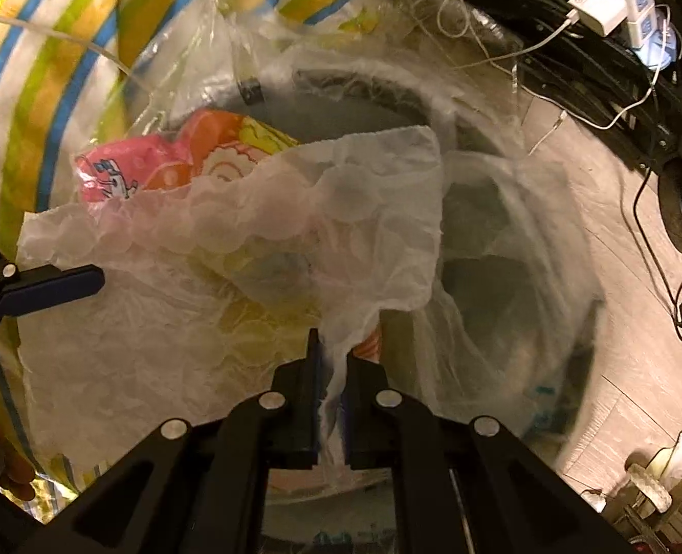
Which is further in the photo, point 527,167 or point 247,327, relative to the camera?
point 247,327

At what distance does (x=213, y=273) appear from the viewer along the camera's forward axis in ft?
0.38

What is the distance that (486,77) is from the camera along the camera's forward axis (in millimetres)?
387

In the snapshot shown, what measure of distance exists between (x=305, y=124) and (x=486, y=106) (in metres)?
0.41

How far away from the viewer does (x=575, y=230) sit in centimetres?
9.0

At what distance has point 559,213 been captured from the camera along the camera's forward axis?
92 mm

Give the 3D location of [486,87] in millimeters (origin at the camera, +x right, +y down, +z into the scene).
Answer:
(233, -293, 388)

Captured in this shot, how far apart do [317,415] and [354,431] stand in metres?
0.01

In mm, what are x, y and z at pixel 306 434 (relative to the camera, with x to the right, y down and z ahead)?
(-8, 39, 71)

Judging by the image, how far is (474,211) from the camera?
4.01 inches

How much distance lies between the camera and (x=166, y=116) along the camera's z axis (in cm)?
12.3

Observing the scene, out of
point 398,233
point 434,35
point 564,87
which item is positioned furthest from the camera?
point 434,35

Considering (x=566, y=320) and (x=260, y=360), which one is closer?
(x=566, y=320)

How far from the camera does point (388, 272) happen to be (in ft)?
0.30

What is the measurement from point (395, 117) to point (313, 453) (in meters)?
0.12

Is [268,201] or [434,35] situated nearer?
[268,201]

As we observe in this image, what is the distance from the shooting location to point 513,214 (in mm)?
95

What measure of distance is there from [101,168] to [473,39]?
48.9cm

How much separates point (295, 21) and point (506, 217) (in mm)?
212

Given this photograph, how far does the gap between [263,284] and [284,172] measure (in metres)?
0.04

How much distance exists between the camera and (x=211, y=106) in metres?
0.12

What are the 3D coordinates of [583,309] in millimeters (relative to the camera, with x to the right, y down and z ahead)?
(90, 13, 90)

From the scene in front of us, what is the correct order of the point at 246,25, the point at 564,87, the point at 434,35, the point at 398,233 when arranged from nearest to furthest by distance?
the point at 398,233 → the point at 246,25 → the point at 564,87 → the point at 434,35
